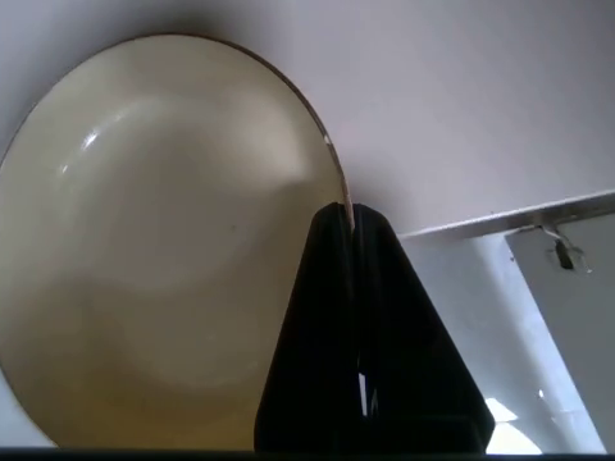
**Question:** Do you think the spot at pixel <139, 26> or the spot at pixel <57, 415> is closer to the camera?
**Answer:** the spot at pixel <57, 415>

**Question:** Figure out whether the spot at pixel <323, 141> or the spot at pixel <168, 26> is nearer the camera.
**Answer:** the spot at pixel <323, 141>

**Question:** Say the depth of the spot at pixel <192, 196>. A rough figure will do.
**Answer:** 7 inches

